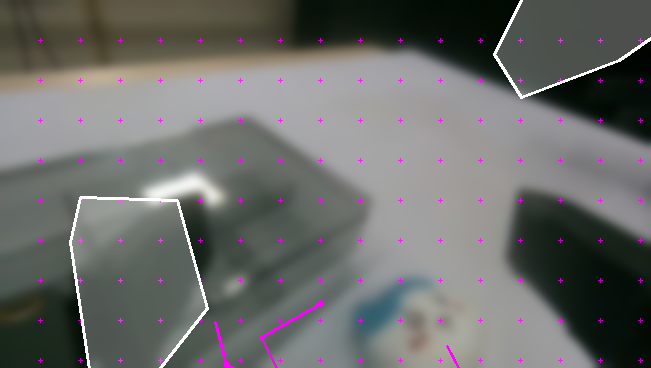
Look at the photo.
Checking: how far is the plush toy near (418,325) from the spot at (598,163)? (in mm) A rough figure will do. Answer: Around 407 millimetres.
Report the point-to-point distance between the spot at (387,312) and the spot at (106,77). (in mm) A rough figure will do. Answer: They're about 437 millimetres apart.
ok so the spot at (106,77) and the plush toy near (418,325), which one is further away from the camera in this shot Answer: I'd go with the spot at (106,77).
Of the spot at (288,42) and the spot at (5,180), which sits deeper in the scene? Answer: The spot at (288,42), it's more distant.
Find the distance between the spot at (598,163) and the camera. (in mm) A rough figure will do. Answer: Looks like 415 millimetres.
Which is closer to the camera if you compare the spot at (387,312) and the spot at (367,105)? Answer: That would be the spot at (387,312).
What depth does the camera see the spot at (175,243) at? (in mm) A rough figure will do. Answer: 74 millimetres or so.
